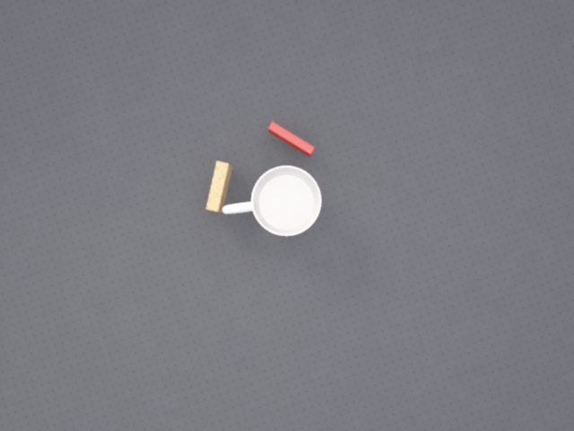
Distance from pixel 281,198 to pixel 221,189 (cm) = 8.4
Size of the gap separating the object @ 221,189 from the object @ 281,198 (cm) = 0.5
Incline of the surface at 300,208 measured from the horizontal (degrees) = 0
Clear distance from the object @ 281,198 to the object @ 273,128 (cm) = 2.8
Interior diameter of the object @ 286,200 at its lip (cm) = 8.1
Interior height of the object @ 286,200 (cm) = 6.1
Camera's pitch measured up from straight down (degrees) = 0
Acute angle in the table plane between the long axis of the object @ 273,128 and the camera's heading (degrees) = 58
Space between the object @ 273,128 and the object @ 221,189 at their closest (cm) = 6.7
